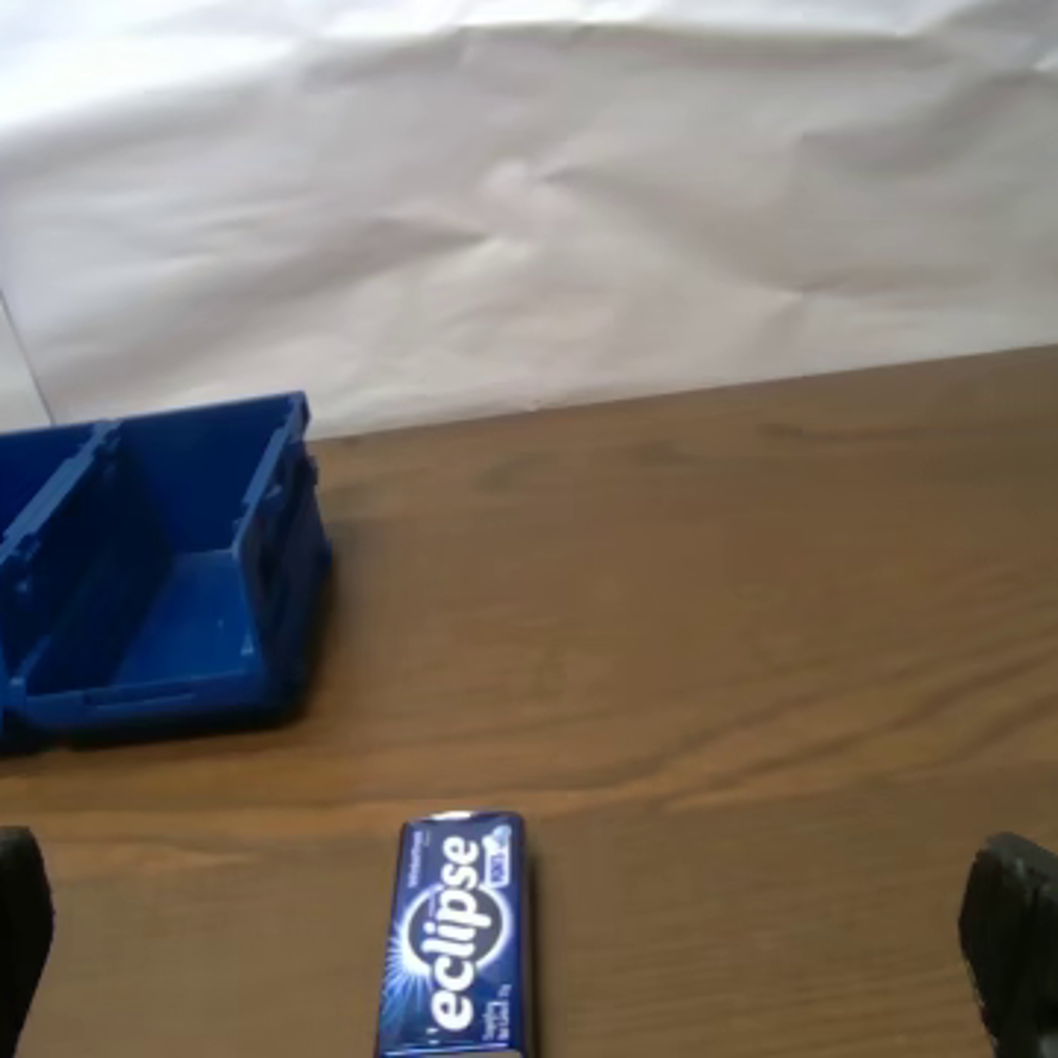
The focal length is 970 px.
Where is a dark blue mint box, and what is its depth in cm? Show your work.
Pixel: (456, 985)
Opposite edges: (389, 934), (530, 934)
Size in the image = 530 - 389 = 141 px
Real size ≈ 3.9 cm
Depth = focal length · real size / size in the image = 970 · 3.9 / 141 = 26.8 cm
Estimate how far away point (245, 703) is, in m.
0.364
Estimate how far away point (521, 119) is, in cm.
53.3
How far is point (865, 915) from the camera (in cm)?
28.1
